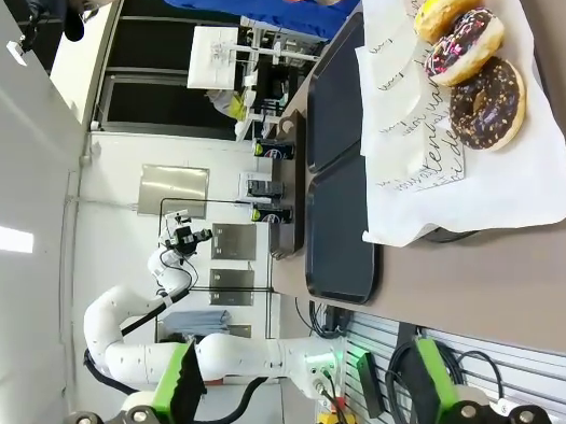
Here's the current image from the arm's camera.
1. depth from camera for pixel (327,383)
Give it in m. Reply in plain English.
Relative to the camera, pixel (327,383) sits at a depth of 1.01 m.
2. What's the distance from my viewpoint to pixel (206,157)? Give it in m. Reply in plain English.
In this image, the depth of pixel (206,157) is roughly 3.56 m.
3. what is distance of pixel (330,328) to the camera
Give it in m. Reply in plain English.
The depth of pixel (330,328) is 1.06 m.
4. does the camera sit more than 2.5 m from pixel (146,170)
Yes
5. Which would the camera see as farther away: pixel (154,92) or pixel (50,221)? Reply in plain English.
Given pixel (154,92) and pixel (50,221), the farther one from the lens is pixel (154,92).
6. Judging from the image, how far is pixel (327,383) from pixel (330,328)? Give it in m. Reply in plain English.
Pixel (327,383) and pixel (330,328) sit about 0.16 m from each other.
7. What's the depth of pixel (320,393) in this frame? Give it in m. Reply in plain English.
Pixel (320,393) is at a depth of 1.02 m.
